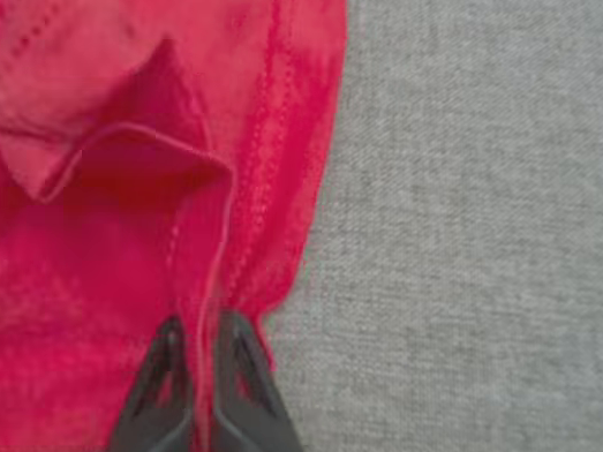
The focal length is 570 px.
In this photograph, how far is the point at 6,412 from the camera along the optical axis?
0.281 ft

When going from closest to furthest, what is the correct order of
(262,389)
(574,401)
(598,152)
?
(262,389)
(574,401)
(598,152)

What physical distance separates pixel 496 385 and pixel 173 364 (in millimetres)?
53

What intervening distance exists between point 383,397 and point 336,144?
5.0 cm

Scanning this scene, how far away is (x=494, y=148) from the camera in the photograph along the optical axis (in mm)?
122

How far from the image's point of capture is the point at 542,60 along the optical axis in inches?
5.36

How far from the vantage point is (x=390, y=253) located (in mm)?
107

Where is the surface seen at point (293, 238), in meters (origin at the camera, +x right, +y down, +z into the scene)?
(-0.002, 0.002, 0.106)

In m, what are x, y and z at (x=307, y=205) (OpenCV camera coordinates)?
(0.001, -0.004, 0.110)

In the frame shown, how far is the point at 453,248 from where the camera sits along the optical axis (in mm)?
110

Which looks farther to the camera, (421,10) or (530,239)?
(421,10)

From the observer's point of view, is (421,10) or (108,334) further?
(421,10)

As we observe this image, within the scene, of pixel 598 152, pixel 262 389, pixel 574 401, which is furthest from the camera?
pixel 598 152

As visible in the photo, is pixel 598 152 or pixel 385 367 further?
pixel 598 152

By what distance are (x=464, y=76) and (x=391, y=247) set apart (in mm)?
45

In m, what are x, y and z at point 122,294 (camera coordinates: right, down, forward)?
(-0.032, 0.012, 0.097)

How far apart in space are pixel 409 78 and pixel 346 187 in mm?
31

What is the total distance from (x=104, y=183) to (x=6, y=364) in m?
0.037

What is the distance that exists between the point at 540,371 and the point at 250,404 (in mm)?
52

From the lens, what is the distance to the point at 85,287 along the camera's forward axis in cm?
9.6

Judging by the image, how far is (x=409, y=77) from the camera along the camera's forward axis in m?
0.128

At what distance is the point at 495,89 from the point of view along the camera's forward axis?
0.130m

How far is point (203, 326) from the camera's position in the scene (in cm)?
9.1
